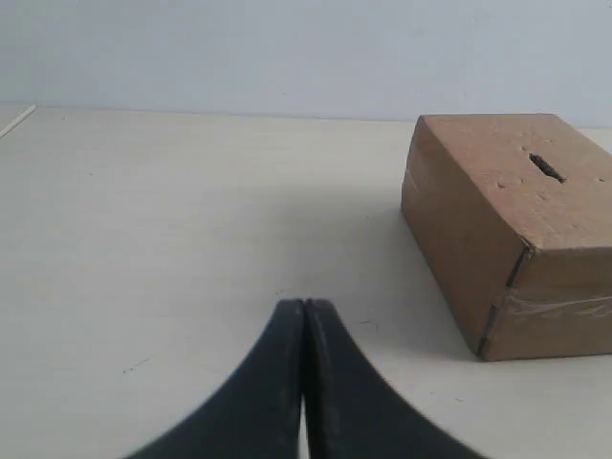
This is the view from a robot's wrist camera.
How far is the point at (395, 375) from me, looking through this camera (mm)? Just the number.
317
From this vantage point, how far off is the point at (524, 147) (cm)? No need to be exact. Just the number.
38
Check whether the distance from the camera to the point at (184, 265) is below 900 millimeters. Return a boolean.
true
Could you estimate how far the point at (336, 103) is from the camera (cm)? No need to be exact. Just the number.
66
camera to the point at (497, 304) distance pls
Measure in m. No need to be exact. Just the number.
0.30
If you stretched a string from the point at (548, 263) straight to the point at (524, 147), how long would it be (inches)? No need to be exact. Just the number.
5
